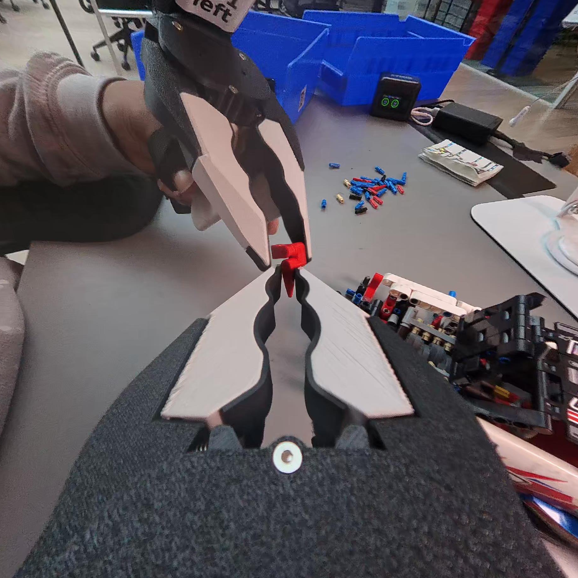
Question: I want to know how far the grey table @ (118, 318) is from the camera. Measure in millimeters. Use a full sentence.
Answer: The grey table @ (118, 318) sits 209 mm from the camera.

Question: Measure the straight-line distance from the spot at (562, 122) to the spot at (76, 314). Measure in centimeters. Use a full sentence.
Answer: The spot at (76, 314) lies at a distance from the spot at (562, 122) of about 409.7 cm.

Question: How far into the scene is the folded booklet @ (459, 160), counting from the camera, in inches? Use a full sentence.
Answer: In this image, the depth of the folded booklet @ (459, 160) is roughly 15.5 in.

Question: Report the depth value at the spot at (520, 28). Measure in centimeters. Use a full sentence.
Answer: The depth of the spot at (520, 28) is 325.1 cm.

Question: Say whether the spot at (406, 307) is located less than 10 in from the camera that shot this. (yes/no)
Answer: Yes.

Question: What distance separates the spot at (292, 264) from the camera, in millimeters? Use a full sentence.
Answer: The spot at (292, 264) is at a depth of 139 mm.

